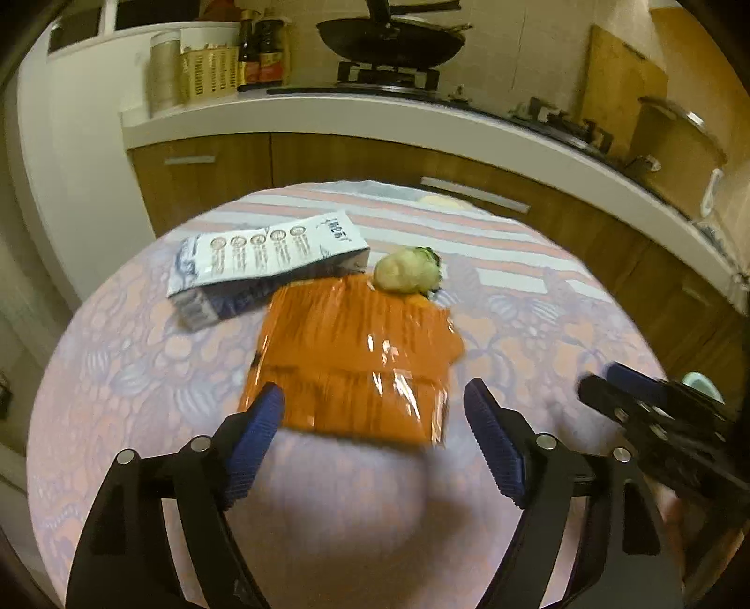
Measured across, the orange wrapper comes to 7.7 cm.
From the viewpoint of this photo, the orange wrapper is 13.2 cm away.
